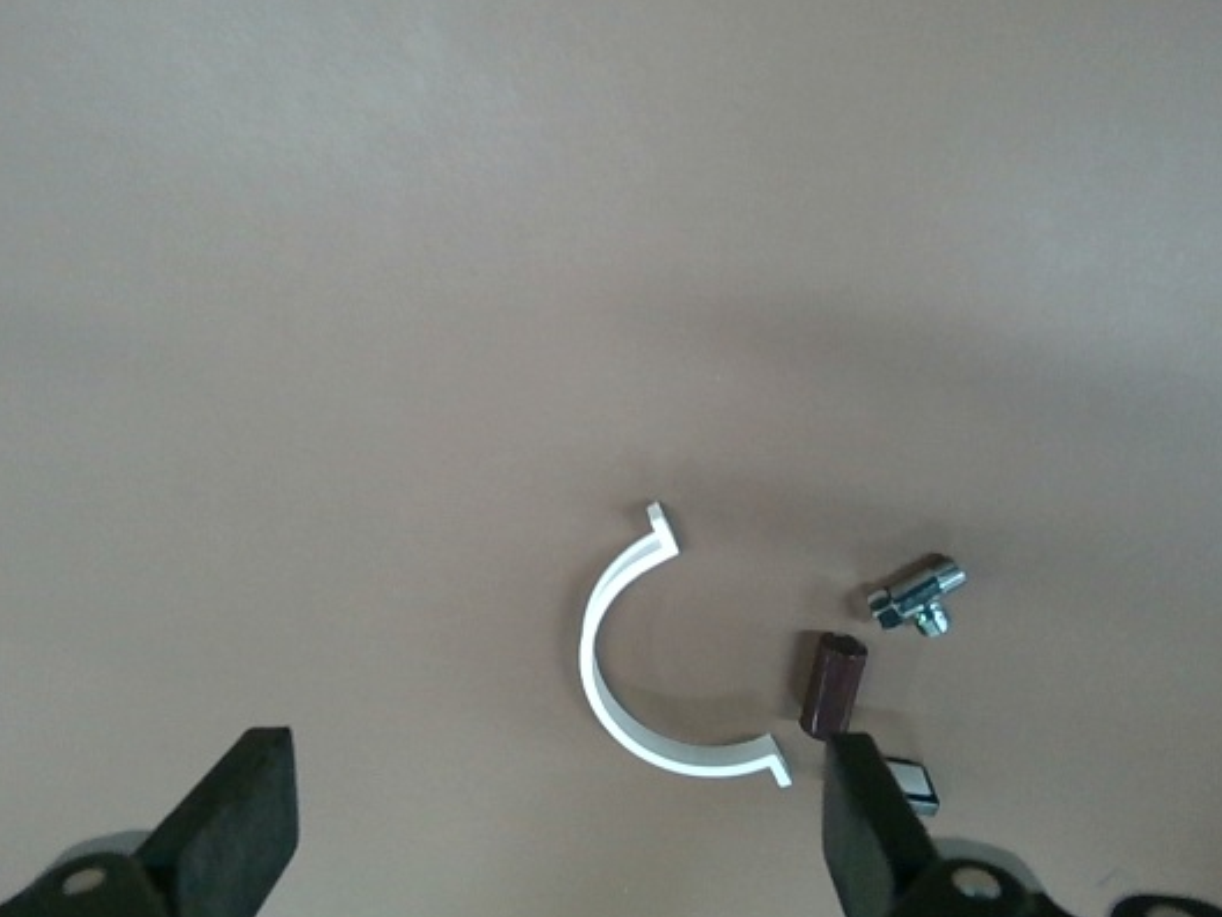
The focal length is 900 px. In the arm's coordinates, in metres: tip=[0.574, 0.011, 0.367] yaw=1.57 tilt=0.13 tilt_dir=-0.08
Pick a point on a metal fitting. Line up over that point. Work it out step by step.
Metal fitting: at (915, 596)
Going straight down, the gripper lands at: (604, 413)
Error right in the picture: about 0.185 m
Error up in the picture: about -0.113 m
Picture right, in the arm's axes = (cos(yaw), sin(yaw)) = (cos(1.57), sin(1.57)) = (0.001, 1.000)
Picture up, in the arm's axes = (-sin(yaw), cos(yaw)) = (-1.000, 0.001)
Move = error right * picture right + error up * picture up = 0.185 * (0.001, 1.000) + (-0.113) * (-1.000, 0.001) = (0.113, 0.185) m
New position = tip + move = (0.574, 0.011) + (0.113, 0.185) = (0.687, 0.196) m
Distance to move = sqrt(0.113^2 + 0.185^2) = 0.217 m
Lined up before moving (within 0.02 m)? 0.217 >= 0.02, so no
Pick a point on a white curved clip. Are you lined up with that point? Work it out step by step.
White curved clip: at (739, 758)
Going straight down, the gripper lands at: (604, 413)
Error right in the picture: about 0.081 m
Error up in the picture: about -0.224 m
Picture right, in the arm's axes = (cos(yaw), sin(yaw)) = (cos(1.57), sin(1.57)) = (0.001, 1.000)
Picture up, in the arm's axes = (-sin(yaw), cos(yaw)) = (-1.000, 0.001)
Move = error right * picture right + error up * picture up = 0.081 * (0.001, 1.000) + (-0.224) * (-1.000, 0.001) = (0.224, 0.081) m
New position = tip + move = (0.574, 0.011) + (0.224, 0.081) = (0.798, 0.092) m
Distance to move = sqrt(0.224^2 + 0.081^2) = 0.238 m
Lined up (within 0.02 m)? 0.238 >= 0.02, so no
